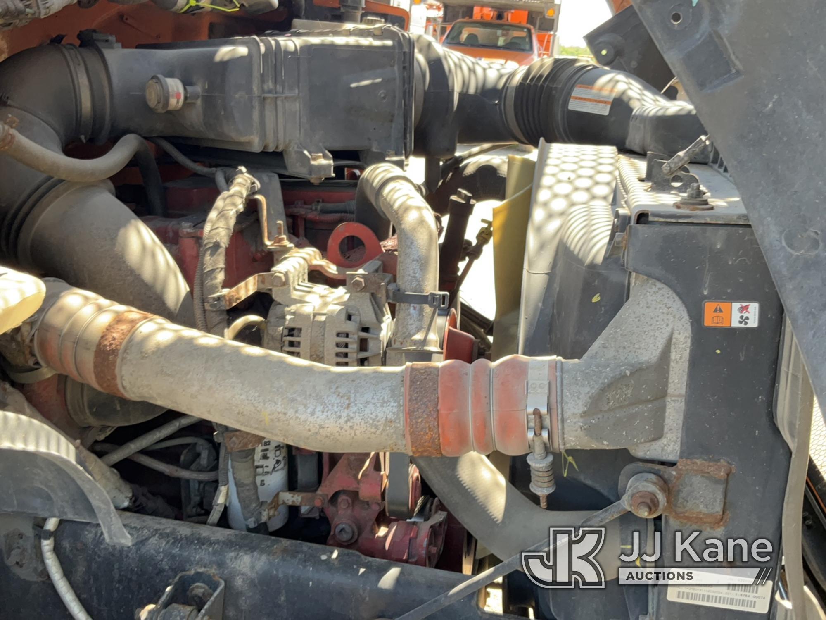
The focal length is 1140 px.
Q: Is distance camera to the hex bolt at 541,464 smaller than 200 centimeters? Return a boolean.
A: True
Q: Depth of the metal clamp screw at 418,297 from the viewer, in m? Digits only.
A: 1.373
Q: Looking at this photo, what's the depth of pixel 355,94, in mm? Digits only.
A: 1705
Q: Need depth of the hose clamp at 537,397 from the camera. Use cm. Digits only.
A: 113.5
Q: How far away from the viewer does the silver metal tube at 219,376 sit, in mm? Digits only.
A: 1207
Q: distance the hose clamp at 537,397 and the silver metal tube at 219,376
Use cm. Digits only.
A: 33.7
